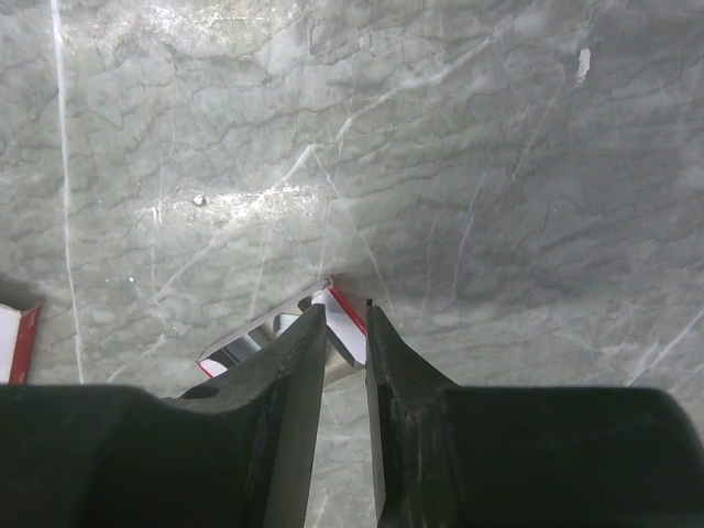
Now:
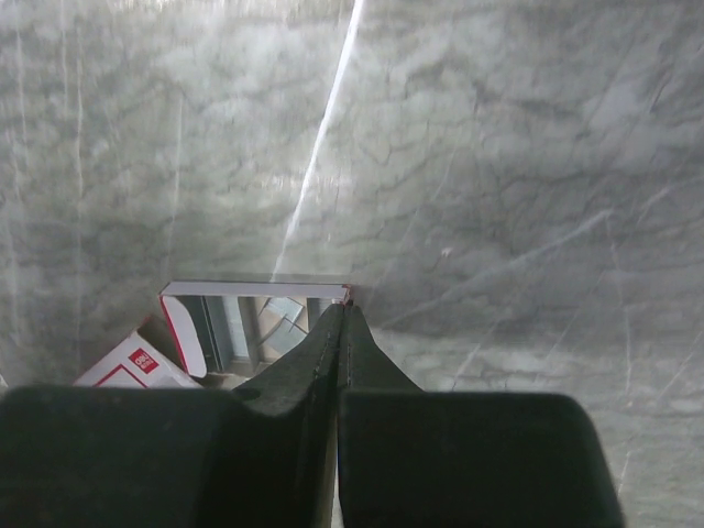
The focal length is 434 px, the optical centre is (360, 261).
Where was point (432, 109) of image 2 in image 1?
[142, 73]
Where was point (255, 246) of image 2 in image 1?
[43, 219]
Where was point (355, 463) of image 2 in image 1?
on the gripper
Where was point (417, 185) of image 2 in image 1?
[154, 143]
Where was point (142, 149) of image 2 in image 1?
out of view
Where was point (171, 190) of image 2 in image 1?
out of view
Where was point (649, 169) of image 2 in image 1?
[329, 104]
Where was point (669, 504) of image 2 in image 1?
hidden
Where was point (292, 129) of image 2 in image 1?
[37, 105]
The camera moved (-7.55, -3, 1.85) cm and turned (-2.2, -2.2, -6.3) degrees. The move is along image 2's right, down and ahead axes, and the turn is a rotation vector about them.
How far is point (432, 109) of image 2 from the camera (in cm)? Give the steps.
In image 1: (142, 73)
Lens distortion: small
Without the rotation = (142, 73) rotated by (2.2, 2.2, 6.3) degrees = (181, 34)
Shift in x = 181 − 432 = -251 px
Pixels from centre = 181 − 360 = -179 px
Depth = (focal length × move right − pixels from centre × move ahead) / shift = (434 × (-7.55) − (-179) × 1.85) / (-251) = (-3276.7 − (-331.15)) / (-251) = -2945.55 / (-251) = 11.7 cm
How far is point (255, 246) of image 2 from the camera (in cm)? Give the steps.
In image 1: (43, 219)
Lens distortion: small
Without the rotation = (43, 219) rotated by (2.2, 2.2, 6.3) degrees = (73, 170)
Shift in x = 73 − 255 = -182 px
Pixels from centre = 73 − 360 = -287 px
Depth = (focal length × move right − pixels from centre × move ahead) / shift = (434 × (-7.55) − (-287) × 1.85) / (-182) = (-3276.7 − (-530.95)) / (-182) = -2745.75 / (-182) = 15.1 cm
